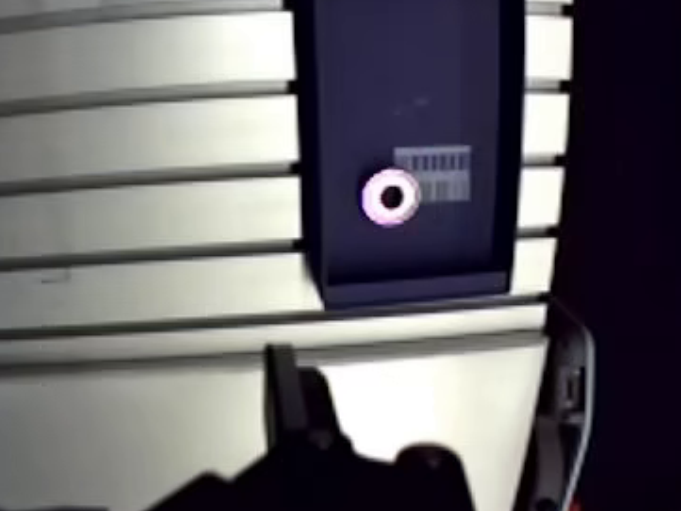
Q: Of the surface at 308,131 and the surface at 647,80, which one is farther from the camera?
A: surface at 647,80
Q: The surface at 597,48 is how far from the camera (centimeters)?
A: 145.2
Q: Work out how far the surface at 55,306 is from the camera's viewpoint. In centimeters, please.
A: 43.6
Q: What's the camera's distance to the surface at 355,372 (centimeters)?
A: 48.9
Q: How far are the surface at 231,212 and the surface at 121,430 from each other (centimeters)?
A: 17.2
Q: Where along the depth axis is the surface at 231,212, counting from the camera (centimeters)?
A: 43.7
